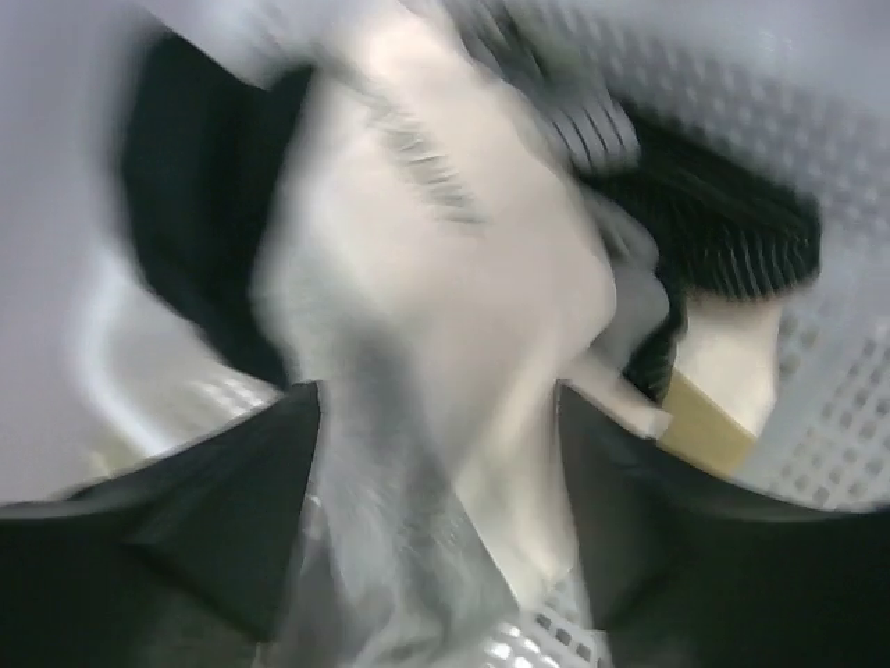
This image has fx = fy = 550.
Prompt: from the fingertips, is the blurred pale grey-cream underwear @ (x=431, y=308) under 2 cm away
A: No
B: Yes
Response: A

